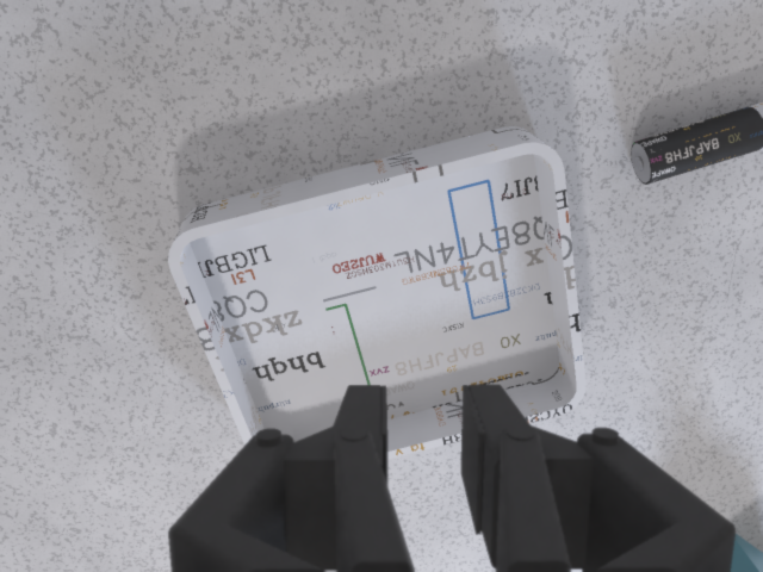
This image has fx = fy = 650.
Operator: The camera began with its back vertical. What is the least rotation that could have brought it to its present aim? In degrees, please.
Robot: 63
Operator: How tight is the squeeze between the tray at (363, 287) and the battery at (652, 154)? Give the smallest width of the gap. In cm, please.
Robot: 4.1
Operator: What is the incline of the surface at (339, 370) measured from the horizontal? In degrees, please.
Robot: 0
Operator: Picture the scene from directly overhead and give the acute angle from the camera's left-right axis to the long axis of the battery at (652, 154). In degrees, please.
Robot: 16
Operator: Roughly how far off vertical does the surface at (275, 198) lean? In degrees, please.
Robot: 0
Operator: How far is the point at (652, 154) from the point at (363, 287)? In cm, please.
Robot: 14.8
